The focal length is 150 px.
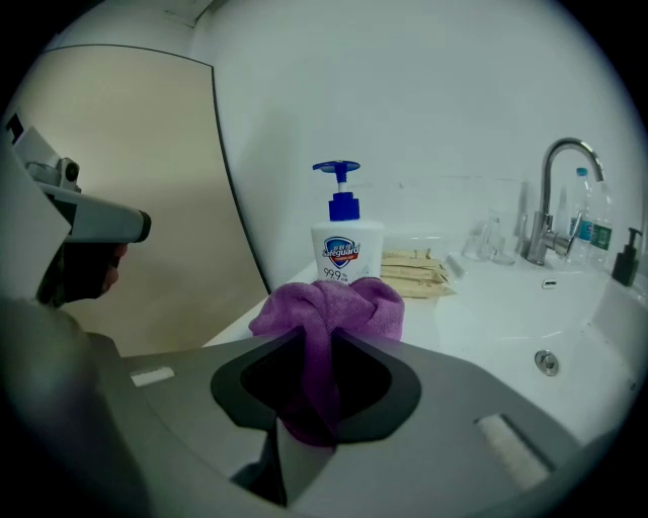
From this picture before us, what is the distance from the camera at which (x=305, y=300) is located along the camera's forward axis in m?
0.114

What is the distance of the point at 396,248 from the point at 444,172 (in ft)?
0.664

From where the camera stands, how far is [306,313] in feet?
0.355

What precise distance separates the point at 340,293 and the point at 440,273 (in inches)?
8.82

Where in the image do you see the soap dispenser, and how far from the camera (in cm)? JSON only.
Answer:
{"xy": [345, 243], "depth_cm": 13.7}

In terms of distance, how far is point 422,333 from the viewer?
0.142 meters

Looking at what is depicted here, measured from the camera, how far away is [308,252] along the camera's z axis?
0.462 metres

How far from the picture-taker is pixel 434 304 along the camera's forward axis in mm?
177

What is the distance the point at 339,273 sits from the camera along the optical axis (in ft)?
0.481

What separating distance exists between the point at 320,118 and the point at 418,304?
0.463m

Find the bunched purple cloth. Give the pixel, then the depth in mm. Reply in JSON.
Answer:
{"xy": [329, 309], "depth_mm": 110}

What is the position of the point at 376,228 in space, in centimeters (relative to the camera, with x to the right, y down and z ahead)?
(4.7, -2.5, 13.2)

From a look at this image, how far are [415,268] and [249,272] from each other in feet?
1.641

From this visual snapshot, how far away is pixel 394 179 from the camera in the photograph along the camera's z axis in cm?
30.6

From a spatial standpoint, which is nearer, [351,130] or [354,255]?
[354,255]

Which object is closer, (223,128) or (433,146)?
(433,146)

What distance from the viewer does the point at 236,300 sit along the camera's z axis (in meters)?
0.452

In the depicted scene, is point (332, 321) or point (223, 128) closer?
point (332, 321)

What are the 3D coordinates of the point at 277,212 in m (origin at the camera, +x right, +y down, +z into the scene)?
(-0.145, -0.136, 0.460)
